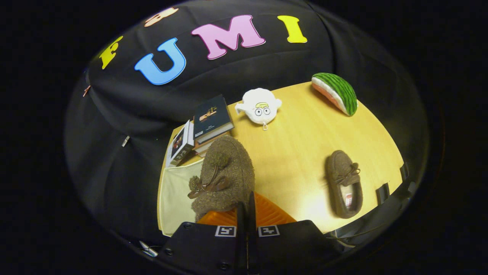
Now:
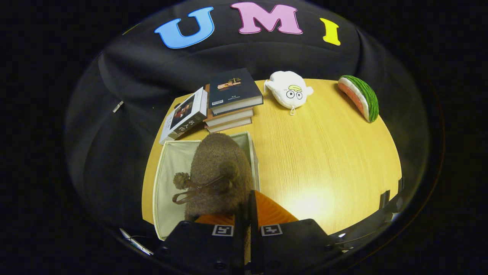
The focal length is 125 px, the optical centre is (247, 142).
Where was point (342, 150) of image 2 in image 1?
[318, 152]
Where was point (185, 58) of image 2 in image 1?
[171, 94]
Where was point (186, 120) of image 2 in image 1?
[180, 150]
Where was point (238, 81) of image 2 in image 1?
[215, 110]
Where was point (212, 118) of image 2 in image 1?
[199, 146]
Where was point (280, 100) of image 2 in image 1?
[251, 119]
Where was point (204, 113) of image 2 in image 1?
[191, 143]
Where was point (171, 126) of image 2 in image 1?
[171, 156]
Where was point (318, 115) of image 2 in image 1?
[291, 124]
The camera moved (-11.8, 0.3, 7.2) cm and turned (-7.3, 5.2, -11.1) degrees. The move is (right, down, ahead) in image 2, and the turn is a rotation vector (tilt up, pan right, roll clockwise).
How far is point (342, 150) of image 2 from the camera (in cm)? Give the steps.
In image 1: (318, 152)
Lens distortion: too large to triangulate
Depth by eye: about 32.7 cm
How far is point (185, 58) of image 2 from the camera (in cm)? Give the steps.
In image 1: (171, 94)
Lens distortion: too large to triangulate
Depth by eye: about 47.4 cm
